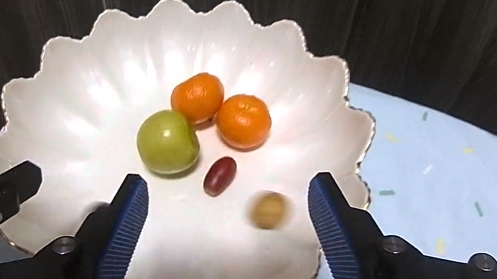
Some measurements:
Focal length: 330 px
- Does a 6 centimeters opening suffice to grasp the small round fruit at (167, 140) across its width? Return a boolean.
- True
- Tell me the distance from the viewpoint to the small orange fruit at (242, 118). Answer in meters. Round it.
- Roughly 0.26 meters from the viewpoint.
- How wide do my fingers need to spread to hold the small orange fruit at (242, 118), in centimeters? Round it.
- It measures about 4 centimeters.
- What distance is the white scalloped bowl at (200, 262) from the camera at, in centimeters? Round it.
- 20 centimeters, roughly.
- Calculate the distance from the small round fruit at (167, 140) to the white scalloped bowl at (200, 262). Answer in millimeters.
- Approximately 89 millimeters.
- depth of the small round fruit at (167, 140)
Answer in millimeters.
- About 231 millimeters from the camera.
